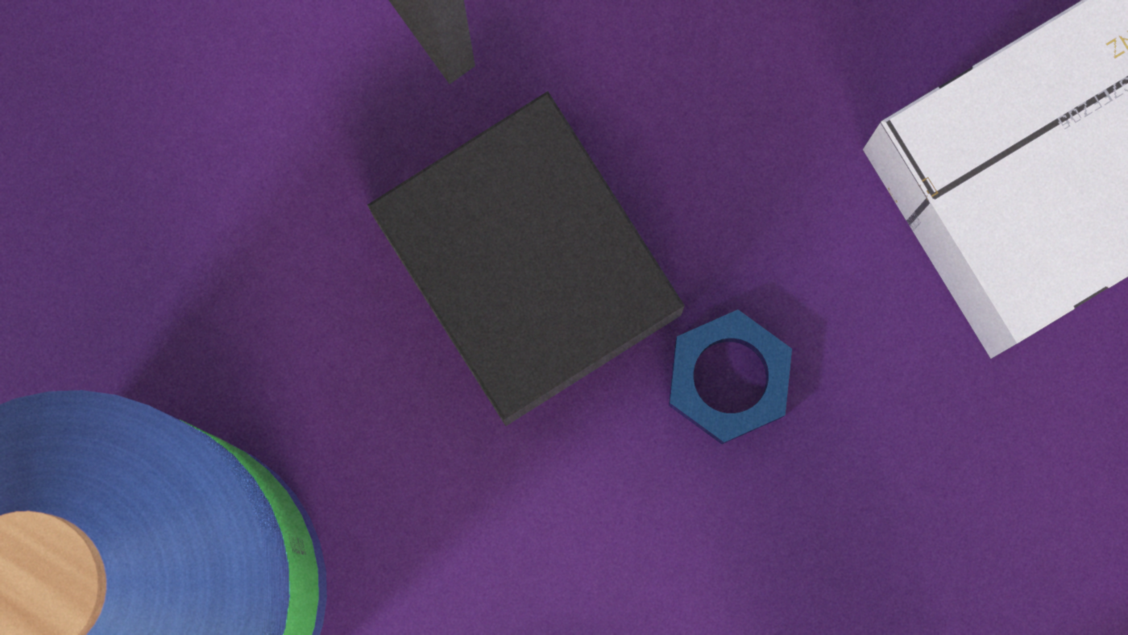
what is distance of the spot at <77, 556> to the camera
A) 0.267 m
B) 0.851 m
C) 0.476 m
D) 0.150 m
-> B) 0.851 m
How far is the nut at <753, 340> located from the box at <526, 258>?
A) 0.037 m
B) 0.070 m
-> B) 0.070 m
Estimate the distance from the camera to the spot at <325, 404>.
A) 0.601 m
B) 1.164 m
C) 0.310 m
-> B) 1.164 m
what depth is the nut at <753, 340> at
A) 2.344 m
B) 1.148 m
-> B) 1.148 m
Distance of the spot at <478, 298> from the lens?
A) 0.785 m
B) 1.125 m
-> B) 1.125 m
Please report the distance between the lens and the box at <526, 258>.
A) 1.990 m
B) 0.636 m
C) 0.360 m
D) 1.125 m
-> D) 1.125 m
